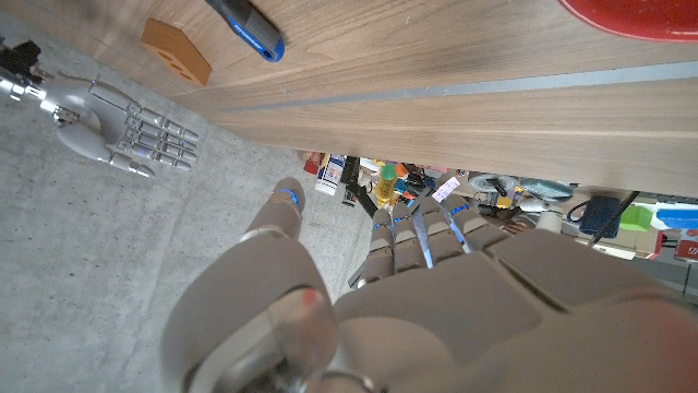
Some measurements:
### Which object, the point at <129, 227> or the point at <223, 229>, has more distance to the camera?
the point at <223, 229>

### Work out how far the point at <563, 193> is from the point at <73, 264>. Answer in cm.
about 146.7 cm

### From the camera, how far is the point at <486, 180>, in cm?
about 77.9 cm

